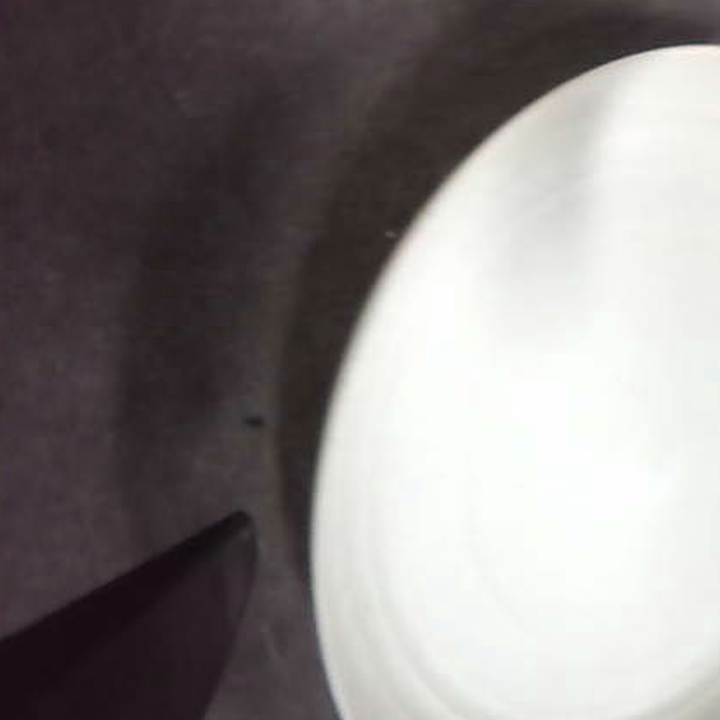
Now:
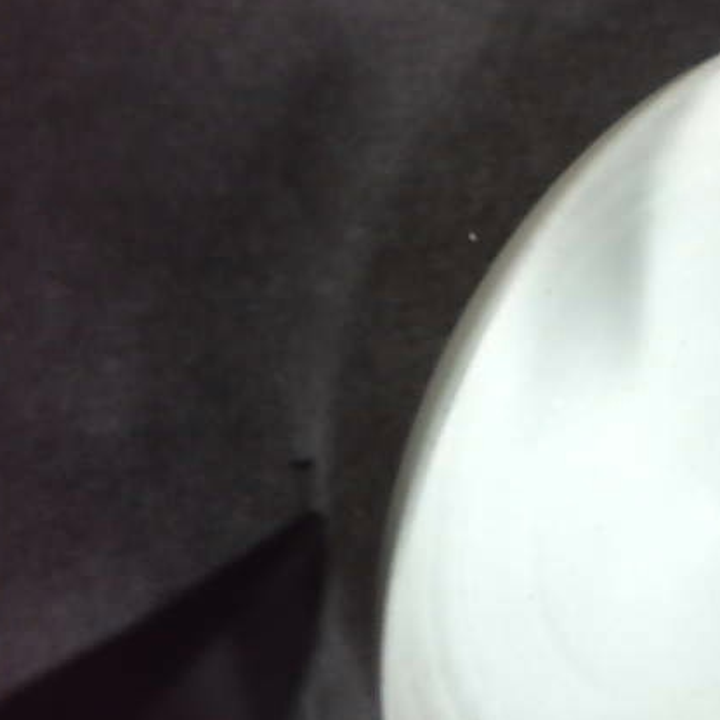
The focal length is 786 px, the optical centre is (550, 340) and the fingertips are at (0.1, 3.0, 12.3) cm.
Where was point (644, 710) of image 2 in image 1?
[578, 661]
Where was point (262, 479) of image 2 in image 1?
[221, 434]
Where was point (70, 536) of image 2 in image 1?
[66, 474]
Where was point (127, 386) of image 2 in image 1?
[108, 353]
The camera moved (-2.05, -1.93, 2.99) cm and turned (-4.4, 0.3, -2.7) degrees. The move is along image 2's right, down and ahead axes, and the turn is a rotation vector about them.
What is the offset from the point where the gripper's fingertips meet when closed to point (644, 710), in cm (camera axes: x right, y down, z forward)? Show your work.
In image 1: (578, 661)
Lens distortion: small
Without the rotation = (578, 661) rotated by (4.4, -0.3, 2.7) degrees = (560, 593)
Disparity in y = 593 - 710 = -117 px
Pixels from centre = 593 - 340 = 253 px
Depth = (focal length * move down - pixels from centre * move ahead) / disparity = (786 * (-1.93) - 253 * 2.99) / (-117) = (-1516.98 - 756.47) / (-117) = -2273.45 / (-117) = 19.4 cm
Right of the camera = (x - centre x) * depth / focal length = (644 - 550) * 19.4 / 786 = 2.3 cm
Down from the camera = (y - centre y) * depth / focal length = (710 - 340) * 19.4 / 786 = 9.1 cm
From the fingertips = (right, down, depth) - fingertips = (2.3, 9.1, 19.4) - (0.1, 3.0, 12.3) = (2.2, 6.1, 7.1) cm
Between the fingers? no
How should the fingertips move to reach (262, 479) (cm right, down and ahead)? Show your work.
In image 1: (221, 434)
Lens distortion: small
Without the rotation = (221, 434) rotated by (4.4, -0.3, 2.7) degrees = (215, 358)
Disparity in y = 358 - 479 = -121 px
Pixels from centre = 358 - 340 = 18 px
Depth = (focal length * move down - pixels from centre * move ahead) / disparity = (786 * (-1.93) - 18 * 2.99) / (-121) = (-1516.98 - 53.82) / (-121) = -1570.8 / (-121) = 13.0 cm
Right of the camera = (x - centre x) * depth / focal length = (262 - 550) * 13.0 / 786 = -4.8 cm
Down from the camera = (y - centre y) * depth / focal length = (479 - 340) * 13.0 / 786 = 2.3 cm
From the fingertips = (right, down, depth) - fingertips = (-4.8, 2.3, 13.0) - (0.1, 3.0, 12.3) = (-4.9, -0.7, 0.7) cm
Between the fingers? maybe
